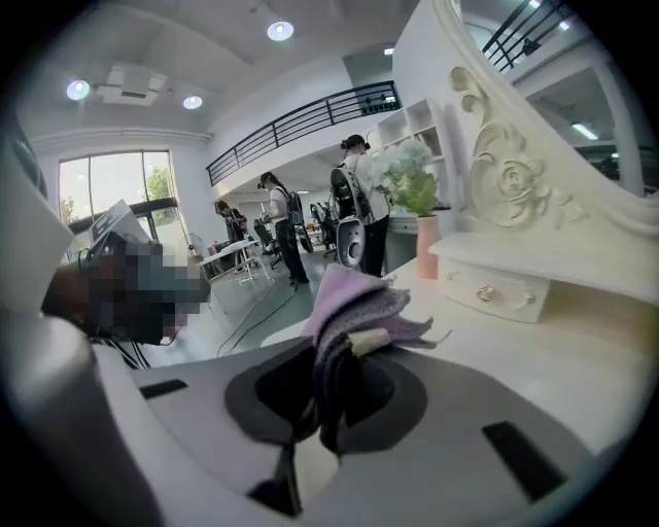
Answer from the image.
When the point at x=309, y=300 and the point at x=231, y=171 are compared by distance to the camera, the closer is the point at x=309, y=300.
The range from the camera to the point at x=224, y=154 is 3.60 m.
Measured from the camera, the point at x=312, y=147 is 3.01 m away.
The straight-line distance between the point at x=464, y=265 and the point at x=284, y=277 is 2.75 m.
Along the camera's viewing axis, the point at x=452, y=147 is 1.09 m out.
The distance from the camera to the point at x=284, y=277 is 2.73 m.
The point at x=464, y=265 is at a depth of 0.18 m.
